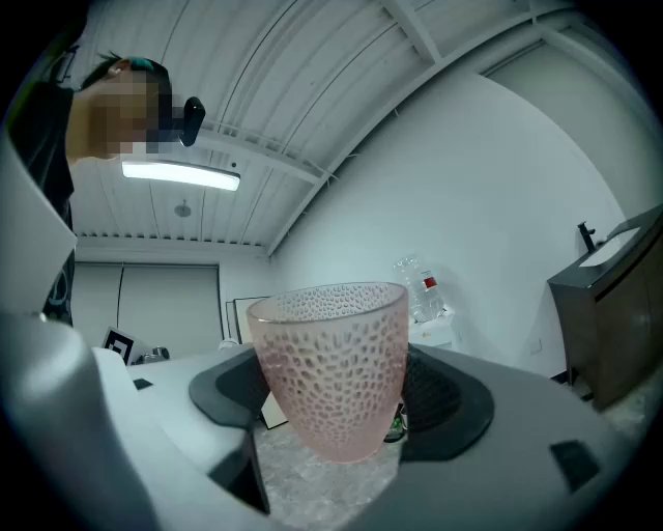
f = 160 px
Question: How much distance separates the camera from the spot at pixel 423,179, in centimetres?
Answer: That's 110.1 cm.

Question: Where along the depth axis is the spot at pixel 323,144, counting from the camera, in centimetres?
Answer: Maybe 155.3 cm.

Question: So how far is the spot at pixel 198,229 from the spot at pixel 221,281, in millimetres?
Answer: About 920 mm apart.

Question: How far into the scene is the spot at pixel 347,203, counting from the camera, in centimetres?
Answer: Depth: 169.2 cm.

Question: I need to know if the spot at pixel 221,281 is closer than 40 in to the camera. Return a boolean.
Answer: false

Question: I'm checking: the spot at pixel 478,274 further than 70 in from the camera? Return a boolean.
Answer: false

